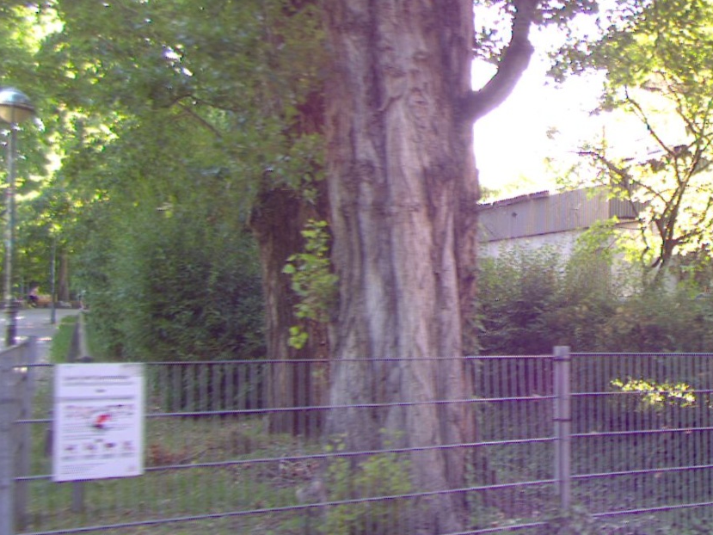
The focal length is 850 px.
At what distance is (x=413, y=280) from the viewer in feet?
15.9

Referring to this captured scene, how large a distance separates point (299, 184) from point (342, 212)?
3.04 meters

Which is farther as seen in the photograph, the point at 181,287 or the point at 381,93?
the point at 181,287

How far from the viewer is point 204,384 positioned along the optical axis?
35.3ft

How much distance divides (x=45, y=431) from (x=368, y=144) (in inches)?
87.5

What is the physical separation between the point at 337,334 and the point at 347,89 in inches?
52.9

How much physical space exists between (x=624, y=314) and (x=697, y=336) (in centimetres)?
91

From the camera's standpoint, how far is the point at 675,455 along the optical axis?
19.2 ft

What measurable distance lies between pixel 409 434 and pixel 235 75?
2406 mm

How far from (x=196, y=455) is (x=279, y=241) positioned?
2014 millimetres

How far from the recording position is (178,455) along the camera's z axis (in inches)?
293

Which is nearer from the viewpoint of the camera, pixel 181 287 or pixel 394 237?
pixel 394 237

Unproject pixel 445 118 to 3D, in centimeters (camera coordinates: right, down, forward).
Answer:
(52, -83, 499)

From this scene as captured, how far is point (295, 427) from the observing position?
841cm

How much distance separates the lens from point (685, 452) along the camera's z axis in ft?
19.0

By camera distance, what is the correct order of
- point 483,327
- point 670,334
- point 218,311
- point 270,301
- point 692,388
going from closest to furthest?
point 692,388, point 670,334, point 270,301, point 483,327, point 218,311

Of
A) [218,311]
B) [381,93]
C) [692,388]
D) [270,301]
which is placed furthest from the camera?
[218,311]

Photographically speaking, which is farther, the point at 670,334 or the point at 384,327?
the point at 670,334

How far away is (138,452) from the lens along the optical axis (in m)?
7.81

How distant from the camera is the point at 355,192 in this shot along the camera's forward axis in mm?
4891

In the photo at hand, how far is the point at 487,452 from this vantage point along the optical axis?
6939 mm

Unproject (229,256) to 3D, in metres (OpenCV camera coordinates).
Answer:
(-1.67, -0.12, 12.28)

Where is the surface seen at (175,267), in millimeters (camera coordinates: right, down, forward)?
(-2166, 12, 11267)
